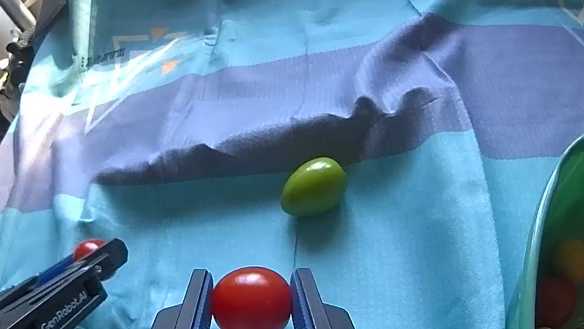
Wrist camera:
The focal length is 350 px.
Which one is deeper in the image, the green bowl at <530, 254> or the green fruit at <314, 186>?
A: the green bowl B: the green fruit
B
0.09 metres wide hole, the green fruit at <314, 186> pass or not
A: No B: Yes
B
